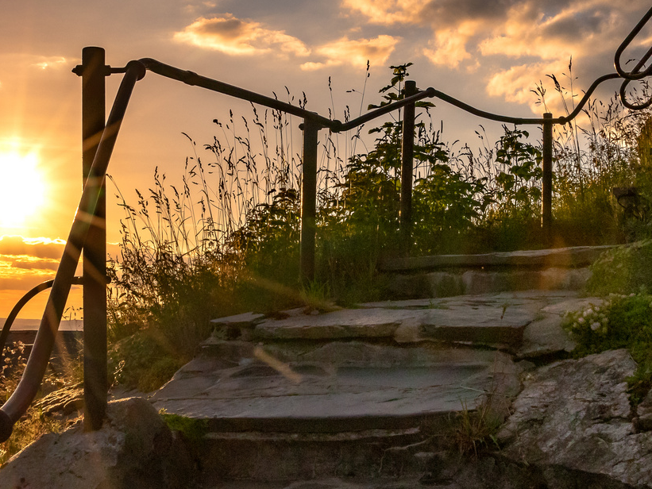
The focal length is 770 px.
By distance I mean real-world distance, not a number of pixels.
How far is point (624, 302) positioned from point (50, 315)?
2754 millimetres

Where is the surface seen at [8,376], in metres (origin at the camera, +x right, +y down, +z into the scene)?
(-2.64, 1.10, 6.52)

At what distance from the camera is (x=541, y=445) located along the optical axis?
309cm

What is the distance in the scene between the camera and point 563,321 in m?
3.97

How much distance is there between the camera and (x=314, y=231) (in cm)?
547

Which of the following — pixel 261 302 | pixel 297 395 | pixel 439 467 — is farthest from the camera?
pixel 261 302

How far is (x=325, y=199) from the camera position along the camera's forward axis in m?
6.65

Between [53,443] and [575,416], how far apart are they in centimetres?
207

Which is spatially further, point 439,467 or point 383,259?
point 383,259

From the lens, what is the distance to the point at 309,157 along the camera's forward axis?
5.11 m

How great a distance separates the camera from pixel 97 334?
3035 mm

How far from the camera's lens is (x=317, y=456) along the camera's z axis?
3424 mm

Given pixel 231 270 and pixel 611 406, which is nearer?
pixel 611 406

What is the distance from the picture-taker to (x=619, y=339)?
12.0 ft

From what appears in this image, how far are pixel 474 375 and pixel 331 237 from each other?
2469mm

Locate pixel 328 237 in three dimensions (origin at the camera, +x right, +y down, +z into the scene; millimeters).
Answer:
(21, -54, 6150)

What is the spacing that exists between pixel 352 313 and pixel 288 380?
2.89 ft

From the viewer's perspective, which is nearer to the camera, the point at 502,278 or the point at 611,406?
the point at 611,406

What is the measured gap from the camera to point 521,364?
3.88 m

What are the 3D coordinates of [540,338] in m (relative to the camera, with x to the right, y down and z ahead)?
(1.11, 0.49, 4.00)

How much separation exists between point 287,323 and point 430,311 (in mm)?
894

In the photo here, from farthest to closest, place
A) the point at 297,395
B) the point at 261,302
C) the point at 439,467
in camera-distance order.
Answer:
1. the point at 261,302
2. the point at 297,395
3. the point at 439,467

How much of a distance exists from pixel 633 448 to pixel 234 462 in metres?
1.68
